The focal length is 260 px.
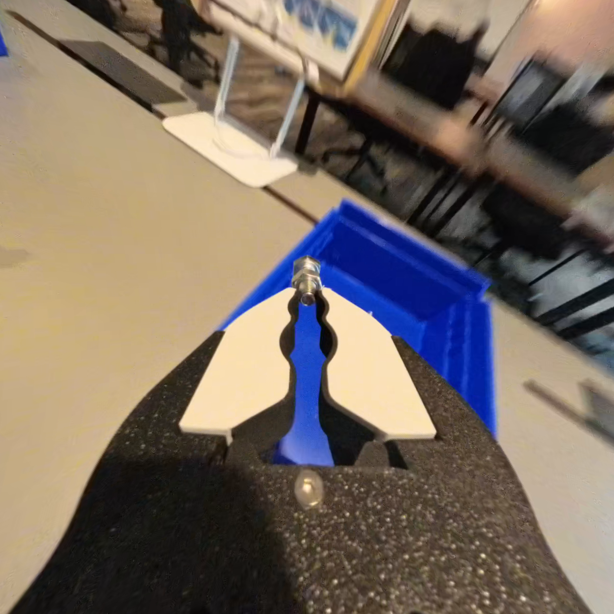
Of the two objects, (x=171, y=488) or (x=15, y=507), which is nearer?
(x=171, y=488)

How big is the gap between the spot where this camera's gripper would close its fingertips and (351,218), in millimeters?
226

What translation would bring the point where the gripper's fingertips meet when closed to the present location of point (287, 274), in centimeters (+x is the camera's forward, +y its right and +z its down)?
(10.5, -1.8, -2.1)

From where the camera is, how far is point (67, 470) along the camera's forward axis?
0.616 ft

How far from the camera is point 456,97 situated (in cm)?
237.6

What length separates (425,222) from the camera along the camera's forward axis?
2.08 m

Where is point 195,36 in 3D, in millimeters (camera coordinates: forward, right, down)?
(3052, -1321, -3204)

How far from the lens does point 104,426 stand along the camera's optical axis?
0.684 feet

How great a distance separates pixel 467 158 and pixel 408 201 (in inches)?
45.04

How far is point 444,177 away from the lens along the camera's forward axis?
1582mm

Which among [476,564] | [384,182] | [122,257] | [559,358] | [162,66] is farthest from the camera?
[384,182]

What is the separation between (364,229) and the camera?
13.33 inches

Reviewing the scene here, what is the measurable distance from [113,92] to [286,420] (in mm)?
687

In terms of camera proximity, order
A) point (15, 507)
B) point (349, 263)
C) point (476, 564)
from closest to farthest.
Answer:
point (476, 564) < point (15, 507) < point (349, 263)

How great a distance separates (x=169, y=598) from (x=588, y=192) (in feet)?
6.39

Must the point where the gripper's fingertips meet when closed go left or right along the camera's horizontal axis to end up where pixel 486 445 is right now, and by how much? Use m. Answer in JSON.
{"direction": "right", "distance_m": 0.042}

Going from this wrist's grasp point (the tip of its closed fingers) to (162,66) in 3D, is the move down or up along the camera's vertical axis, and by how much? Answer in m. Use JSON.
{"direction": "up", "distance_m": 0.550}

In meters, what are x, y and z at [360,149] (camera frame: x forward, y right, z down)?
(2.188, 0.458, -1.340)

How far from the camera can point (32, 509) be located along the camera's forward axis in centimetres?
17.2

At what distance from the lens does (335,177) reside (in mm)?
2228

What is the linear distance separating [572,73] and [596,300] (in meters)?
1.32

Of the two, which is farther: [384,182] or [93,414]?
[384,182]

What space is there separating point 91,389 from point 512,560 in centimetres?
28.1

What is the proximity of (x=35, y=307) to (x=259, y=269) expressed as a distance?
0.737 feet

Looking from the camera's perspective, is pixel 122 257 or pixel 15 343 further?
pixel 122 257

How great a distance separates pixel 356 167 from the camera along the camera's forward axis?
224.0cm

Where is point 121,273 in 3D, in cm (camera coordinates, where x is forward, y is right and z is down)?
(28.5, -20.6, -3.7)
